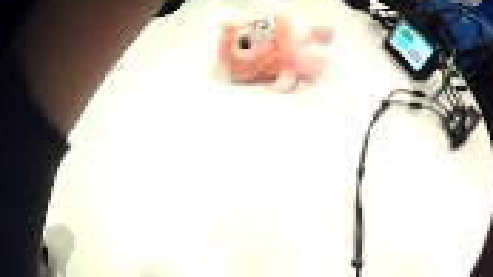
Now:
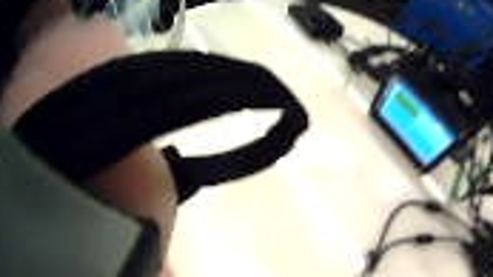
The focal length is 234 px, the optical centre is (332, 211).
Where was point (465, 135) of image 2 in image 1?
[440, 48]
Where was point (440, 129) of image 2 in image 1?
[426, 46]
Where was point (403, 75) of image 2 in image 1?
[406, 19]
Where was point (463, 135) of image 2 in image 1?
[439, 47]
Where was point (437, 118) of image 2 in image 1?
[425, 39]
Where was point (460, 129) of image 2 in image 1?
[437, 43]
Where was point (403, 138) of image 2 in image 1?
[403, 56]
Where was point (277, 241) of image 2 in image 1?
[326, 72]
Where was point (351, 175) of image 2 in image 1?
[371, 64]
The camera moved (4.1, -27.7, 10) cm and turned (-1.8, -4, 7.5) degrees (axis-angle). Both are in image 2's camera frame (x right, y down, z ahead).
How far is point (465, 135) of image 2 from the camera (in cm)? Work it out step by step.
Same point in image 1: (440, 48)
Lens distortion: too large to triangulate
Depth: about 24.2 cm
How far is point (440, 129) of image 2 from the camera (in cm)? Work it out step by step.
Same point in image 1: (426, 46)
Lens distortion: too large to triangulate
Depth: about 25.5 cm
